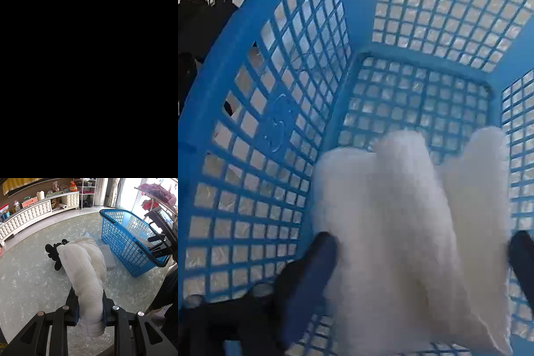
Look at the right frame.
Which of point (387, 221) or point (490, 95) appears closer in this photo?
point (387, 221)

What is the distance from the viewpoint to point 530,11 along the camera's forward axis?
0.414ft

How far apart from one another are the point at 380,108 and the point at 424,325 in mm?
159

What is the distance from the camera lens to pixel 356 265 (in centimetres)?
11.0

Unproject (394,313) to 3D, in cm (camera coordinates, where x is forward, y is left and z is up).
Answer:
(10.9, -1.4, -6.1)

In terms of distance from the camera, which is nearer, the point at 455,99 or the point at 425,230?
the point at 425,230

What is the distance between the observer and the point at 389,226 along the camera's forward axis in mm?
114

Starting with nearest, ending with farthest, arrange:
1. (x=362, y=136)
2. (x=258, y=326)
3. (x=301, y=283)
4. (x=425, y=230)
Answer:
1. (x=258, y=326)
2. (x=301, y=283)
3. (x=425, y=230)
4. (x=362, y=136)

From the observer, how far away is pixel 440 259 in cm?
10.2

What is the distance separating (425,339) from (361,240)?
5.6 centimetres

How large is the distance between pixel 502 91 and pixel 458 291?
18.1 cm

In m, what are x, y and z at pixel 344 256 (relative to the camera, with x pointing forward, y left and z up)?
(0.110, 0.006, -0.033)

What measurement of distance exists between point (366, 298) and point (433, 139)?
135 mm

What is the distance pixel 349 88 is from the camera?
21.1 centimetres

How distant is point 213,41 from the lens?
18.3 centimetres

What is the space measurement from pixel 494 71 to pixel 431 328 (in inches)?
7.92

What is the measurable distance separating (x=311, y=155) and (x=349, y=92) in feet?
0.198

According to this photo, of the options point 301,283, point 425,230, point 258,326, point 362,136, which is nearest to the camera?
point 258,326

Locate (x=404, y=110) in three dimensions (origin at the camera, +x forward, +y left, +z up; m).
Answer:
(0.206, -0.038, 0.053)

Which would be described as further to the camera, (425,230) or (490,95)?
(490,95)

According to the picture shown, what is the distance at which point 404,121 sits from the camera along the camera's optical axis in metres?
0.204

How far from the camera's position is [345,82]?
8.29 inches

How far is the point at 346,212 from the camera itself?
116 mm
